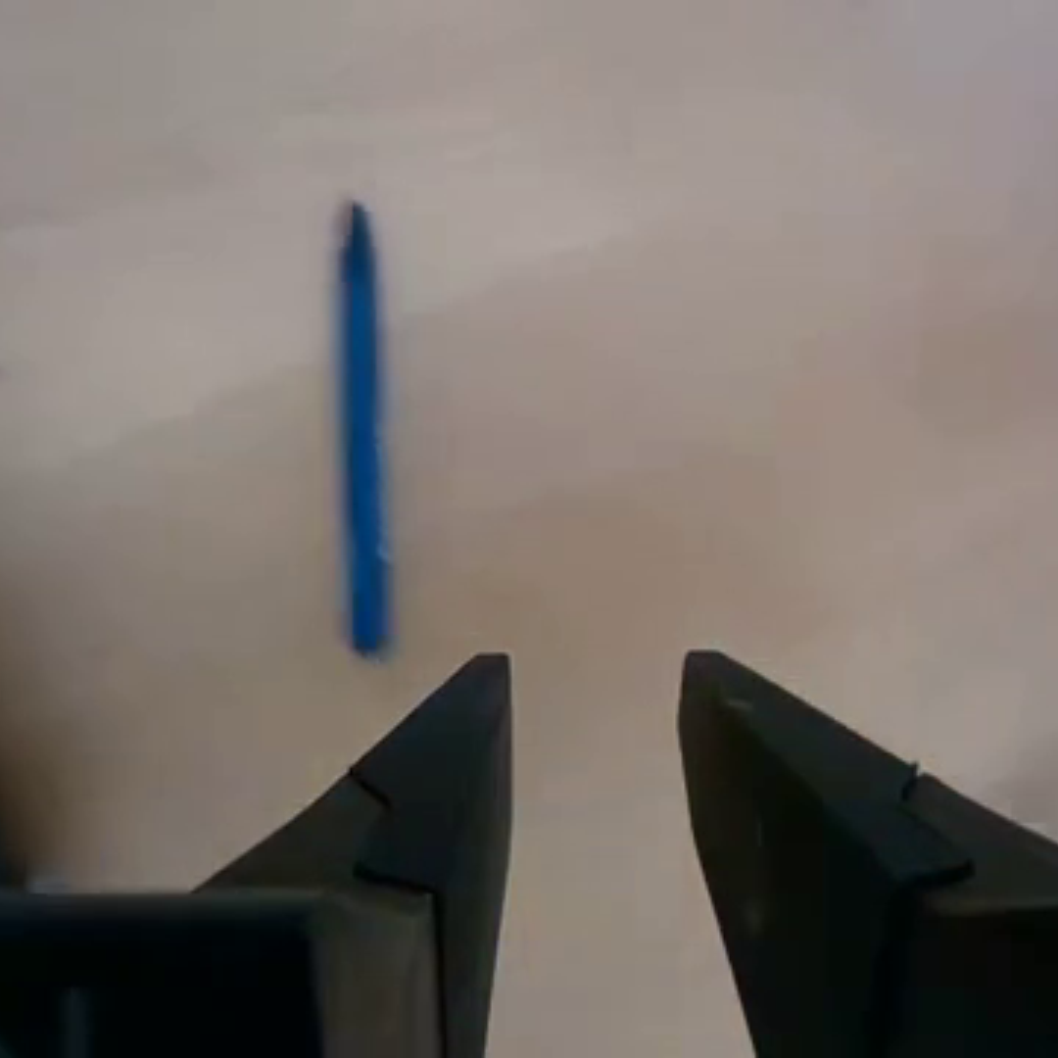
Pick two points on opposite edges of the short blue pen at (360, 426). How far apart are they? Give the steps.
Physical size ≈ 9.3 cm
Opposite edges: (351, 204), (370, 656)
Size in pixels = sqrt((370 - 351)^2 + (656 - 204)^2) = 452 px
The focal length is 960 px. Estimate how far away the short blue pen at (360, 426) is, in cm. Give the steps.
Depth = focal length * physical size / size in pixels = 960 * 9.3 / 452 = 19.8 cm
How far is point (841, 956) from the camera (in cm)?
6.5
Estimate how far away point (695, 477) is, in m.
0.207
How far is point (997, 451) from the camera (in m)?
0.216
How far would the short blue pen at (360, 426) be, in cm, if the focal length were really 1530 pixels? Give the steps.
Depth = focal length * physical size / size in pixels = 1530 * 9.3 / 452 = 31.5 cm
